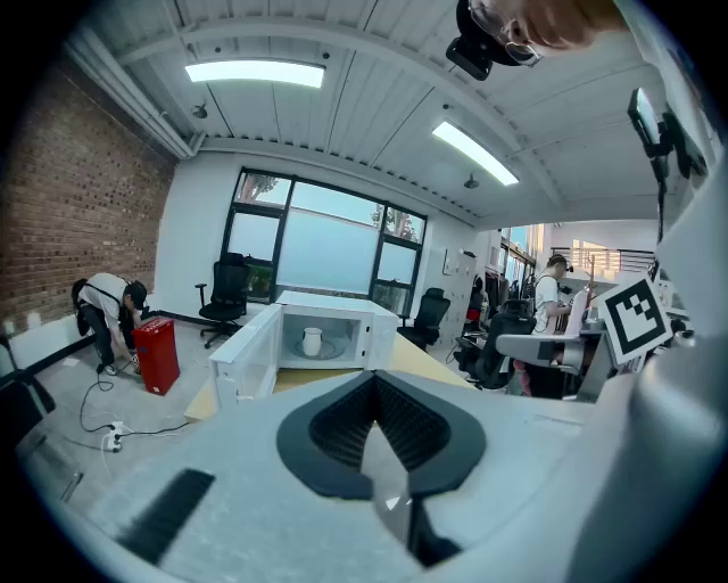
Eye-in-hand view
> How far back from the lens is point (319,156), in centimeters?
Roughly 218.2cm from the viewpoint.
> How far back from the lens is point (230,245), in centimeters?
Roughly 226.6cm from the viewpoint.
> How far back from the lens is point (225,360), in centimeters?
Roughly 18.3cm from the viewpoint.
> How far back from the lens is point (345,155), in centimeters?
Roughly 222.4cm from the viewpoint.
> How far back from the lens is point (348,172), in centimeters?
Roughly 238.9cm from the viewpoint.
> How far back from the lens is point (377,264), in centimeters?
Roughly 312.3cm from the viewpoint.
